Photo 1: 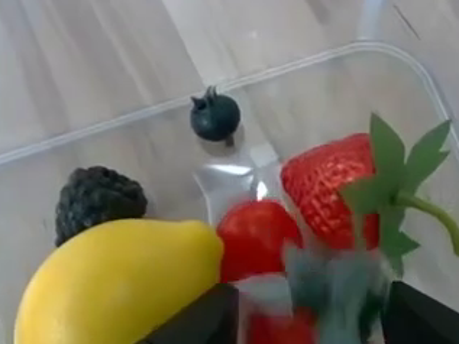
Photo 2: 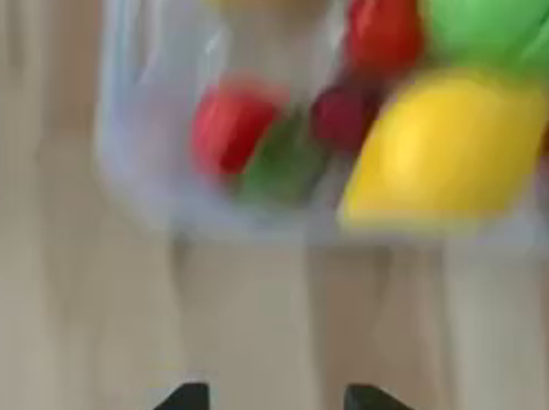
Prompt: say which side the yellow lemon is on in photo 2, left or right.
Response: right

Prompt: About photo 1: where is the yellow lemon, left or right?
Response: left

